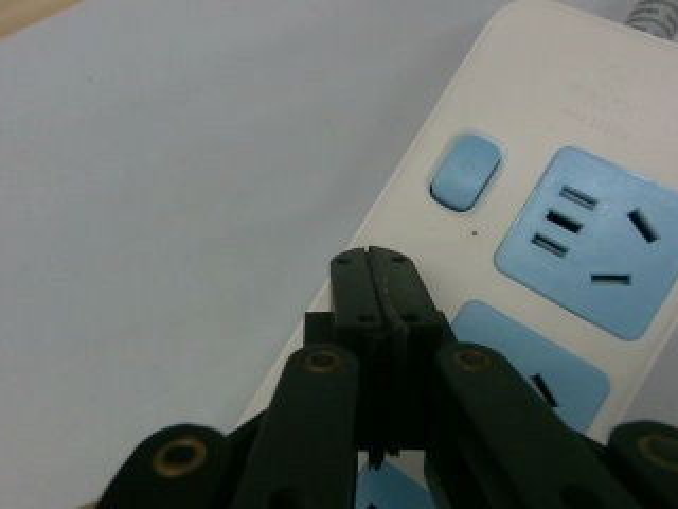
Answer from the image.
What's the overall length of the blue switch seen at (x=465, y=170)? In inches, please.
0.7 inches
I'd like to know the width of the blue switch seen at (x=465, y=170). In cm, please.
1.3 centimetres
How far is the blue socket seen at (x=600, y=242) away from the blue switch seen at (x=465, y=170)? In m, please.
0.034 metres
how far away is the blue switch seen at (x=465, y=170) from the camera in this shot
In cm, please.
10.9 centimetres
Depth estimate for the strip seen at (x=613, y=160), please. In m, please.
0.103 metres
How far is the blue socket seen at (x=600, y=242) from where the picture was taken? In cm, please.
10.1 centimetres
